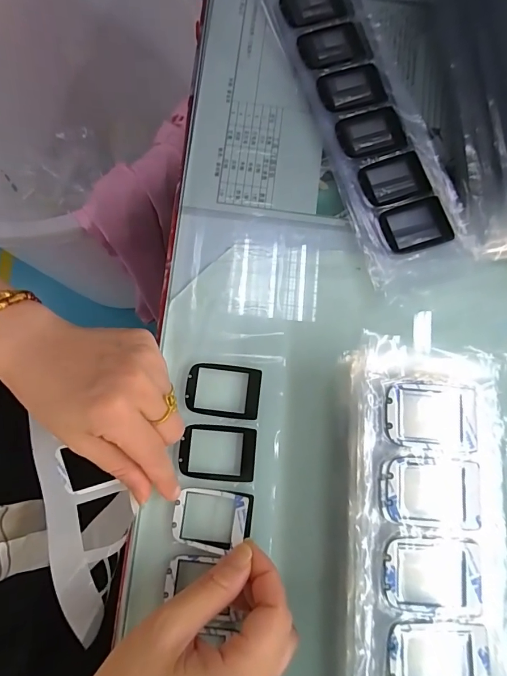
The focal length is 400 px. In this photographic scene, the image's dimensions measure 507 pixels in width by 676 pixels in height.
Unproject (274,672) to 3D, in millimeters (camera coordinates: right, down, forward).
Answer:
(10, 160, 186)

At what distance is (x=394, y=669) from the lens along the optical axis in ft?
0.65

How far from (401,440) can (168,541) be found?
0.16 m

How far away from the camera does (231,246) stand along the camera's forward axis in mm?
303

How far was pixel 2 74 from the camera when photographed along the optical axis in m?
0.81

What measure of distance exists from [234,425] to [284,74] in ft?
0.93

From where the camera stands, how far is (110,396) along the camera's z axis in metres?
0.21

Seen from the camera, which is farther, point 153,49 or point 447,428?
point 153,49

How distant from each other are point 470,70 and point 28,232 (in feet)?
1.60

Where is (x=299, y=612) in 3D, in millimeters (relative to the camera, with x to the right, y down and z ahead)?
(32, 193, 275)

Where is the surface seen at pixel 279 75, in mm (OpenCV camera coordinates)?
(21, -214, 331)

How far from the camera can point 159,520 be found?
0.26m

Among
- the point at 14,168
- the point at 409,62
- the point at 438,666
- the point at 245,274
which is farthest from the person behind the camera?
the point at 14,168

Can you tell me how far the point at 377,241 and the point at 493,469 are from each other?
0.17m

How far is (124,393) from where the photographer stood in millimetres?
210

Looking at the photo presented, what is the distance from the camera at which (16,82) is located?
33.00 inches

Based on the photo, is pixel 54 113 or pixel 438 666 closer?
pixel 438 666

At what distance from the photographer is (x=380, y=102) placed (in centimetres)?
32.4

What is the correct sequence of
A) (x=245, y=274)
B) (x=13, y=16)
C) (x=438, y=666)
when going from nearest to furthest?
(x=438, y=666) < (x=245, y=274) < (x=13, y=16)

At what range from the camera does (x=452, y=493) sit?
22.0cm

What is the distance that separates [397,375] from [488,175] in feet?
0.58

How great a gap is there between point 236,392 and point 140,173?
364mm

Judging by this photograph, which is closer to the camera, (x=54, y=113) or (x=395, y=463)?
(x=395, y=463)
